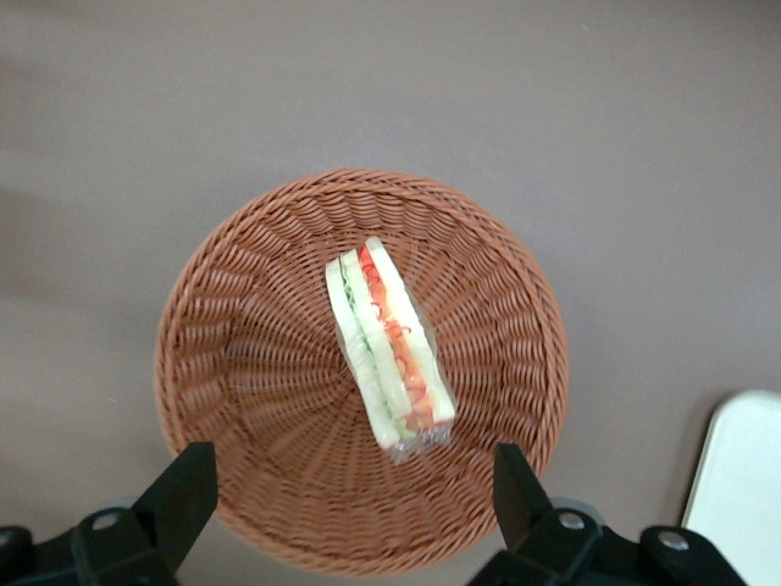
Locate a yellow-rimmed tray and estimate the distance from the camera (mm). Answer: not visible
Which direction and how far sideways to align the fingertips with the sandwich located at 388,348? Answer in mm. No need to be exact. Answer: 10 mm to the right
